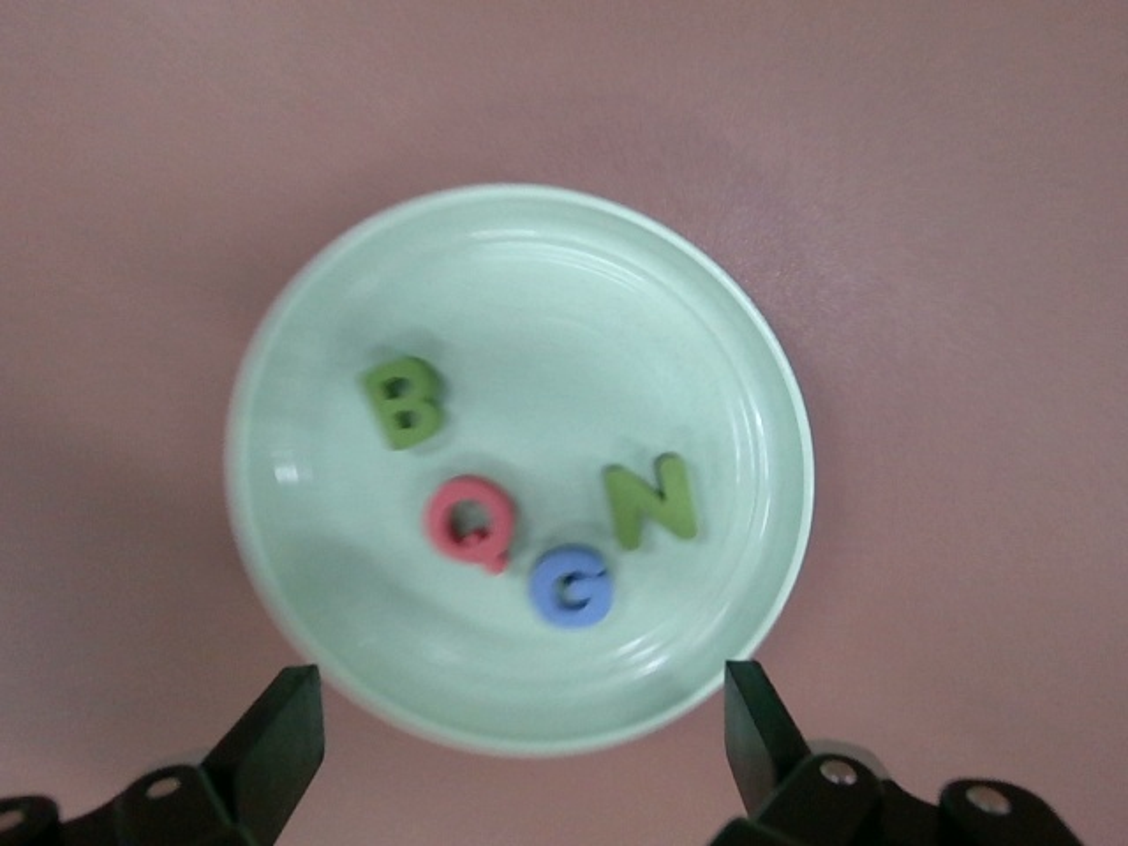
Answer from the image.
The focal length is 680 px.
What's the minimum gripper opening that fits around the pale mint green plate at column 589, row 342?
Answer:
about 19.7 centimeters
